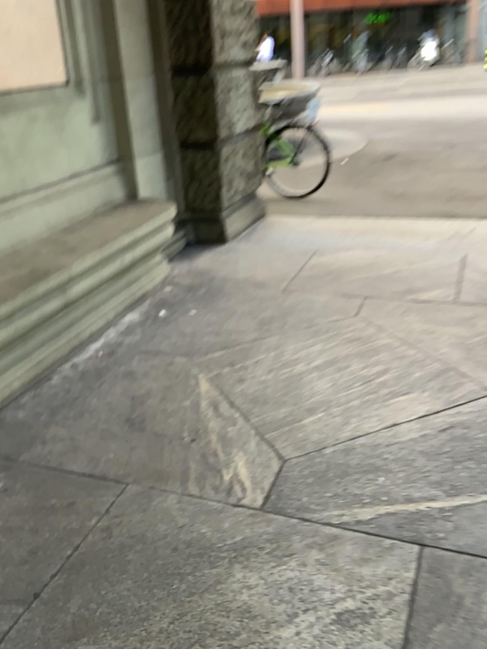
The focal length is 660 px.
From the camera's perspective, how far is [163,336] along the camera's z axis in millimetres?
3388

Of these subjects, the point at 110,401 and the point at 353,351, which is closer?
the point at 110,401

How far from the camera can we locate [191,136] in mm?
4745

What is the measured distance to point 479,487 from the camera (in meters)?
2.18

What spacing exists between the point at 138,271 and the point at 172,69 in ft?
5.46

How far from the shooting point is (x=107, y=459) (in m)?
2.41

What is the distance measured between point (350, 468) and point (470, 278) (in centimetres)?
205

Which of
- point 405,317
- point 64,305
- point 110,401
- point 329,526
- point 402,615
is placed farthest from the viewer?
point 405,317

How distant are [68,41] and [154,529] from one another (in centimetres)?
283

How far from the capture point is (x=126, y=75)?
4.18 m

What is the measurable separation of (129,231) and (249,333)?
89 cm

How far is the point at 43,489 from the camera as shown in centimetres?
227

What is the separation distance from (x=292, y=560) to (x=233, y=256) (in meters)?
2.87

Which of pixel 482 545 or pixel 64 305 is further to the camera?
pixel 64 305

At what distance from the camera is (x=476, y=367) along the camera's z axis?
2919mm

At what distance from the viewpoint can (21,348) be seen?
2.91m

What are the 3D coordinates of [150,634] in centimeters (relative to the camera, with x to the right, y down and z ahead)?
(-24, 80, 170)

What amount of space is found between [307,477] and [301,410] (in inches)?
17.1

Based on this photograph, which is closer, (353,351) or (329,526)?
(329,526)

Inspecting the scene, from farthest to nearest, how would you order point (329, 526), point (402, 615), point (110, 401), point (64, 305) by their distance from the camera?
point (64, 305), point (110, 401), point (329, 526), point (402, 615)

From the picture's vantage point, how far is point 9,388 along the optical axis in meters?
2.87

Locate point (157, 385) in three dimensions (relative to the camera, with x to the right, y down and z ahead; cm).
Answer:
(-38, 27, 291)

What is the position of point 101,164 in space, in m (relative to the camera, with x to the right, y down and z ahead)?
(-0.88, -1.00, 4.06)
